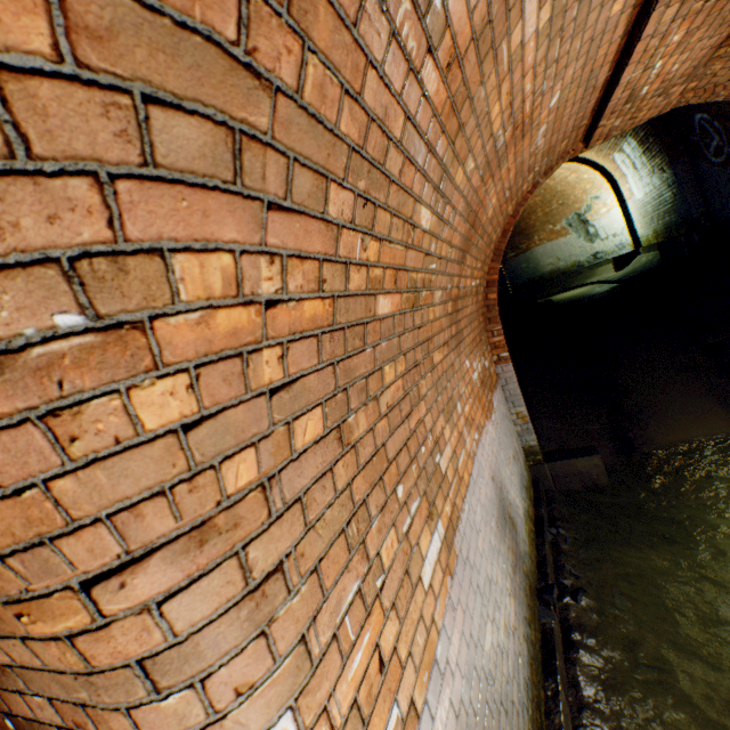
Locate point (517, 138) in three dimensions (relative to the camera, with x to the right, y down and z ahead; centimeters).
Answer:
(113, -168, 271)

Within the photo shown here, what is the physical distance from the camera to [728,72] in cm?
367

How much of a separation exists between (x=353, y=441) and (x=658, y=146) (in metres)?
11.7

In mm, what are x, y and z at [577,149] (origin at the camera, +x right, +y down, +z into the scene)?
(2634, -2662, 4520)

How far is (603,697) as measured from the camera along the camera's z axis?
271 centimetres

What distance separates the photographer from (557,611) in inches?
133

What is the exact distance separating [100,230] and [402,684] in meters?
1.43

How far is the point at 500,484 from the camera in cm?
337

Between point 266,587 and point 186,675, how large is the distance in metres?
0.18

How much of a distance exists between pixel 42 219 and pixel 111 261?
8 centimetres

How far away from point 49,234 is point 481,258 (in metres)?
4.17

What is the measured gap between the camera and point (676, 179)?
26.5 ft

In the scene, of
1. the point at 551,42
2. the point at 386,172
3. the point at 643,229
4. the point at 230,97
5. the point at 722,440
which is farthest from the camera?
the point at 643,229

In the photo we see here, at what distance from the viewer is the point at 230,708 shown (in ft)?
2.28

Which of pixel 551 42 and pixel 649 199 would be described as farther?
pixel 649 199

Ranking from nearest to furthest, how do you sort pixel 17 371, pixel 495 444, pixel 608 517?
pixel 17 371 < pixel 495 444 < pixel 608 517

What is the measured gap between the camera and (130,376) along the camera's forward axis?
539 mm

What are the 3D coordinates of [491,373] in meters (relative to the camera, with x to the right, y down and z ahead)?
(1.66, 0.11, 4.80)

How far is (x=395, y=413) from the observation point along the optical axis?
59.9 inches

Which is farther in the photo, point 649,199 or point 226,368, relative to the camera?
point 649,199

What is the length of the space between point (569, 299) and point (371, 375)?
12.1 metres

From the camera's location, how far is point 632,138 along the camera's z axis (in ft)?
31.4

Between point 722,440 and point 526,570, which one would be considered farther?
point 722,440
